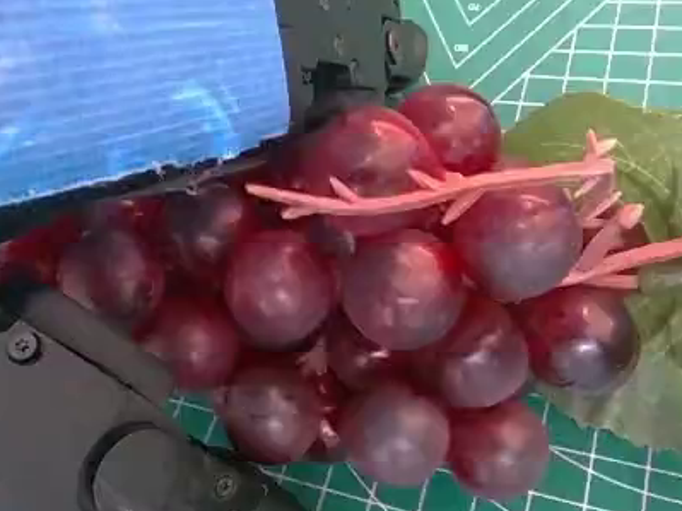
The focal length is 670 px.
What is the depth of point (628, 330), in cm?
10.3
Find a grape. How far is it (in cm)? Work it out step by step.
Location: (395, 313)
Edges: (384, 234), (421, 347)
Size in the image = sqrt((421 - 384)^2 + (347 - 234)^2) = 119 px
True size: about 1.8 cm
Depth = focal length * true size / size in the image = 670 * 1.8 / 119 = 10.1 cm
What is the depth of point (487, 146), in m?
0.10
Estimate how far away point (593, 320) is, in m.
0.10
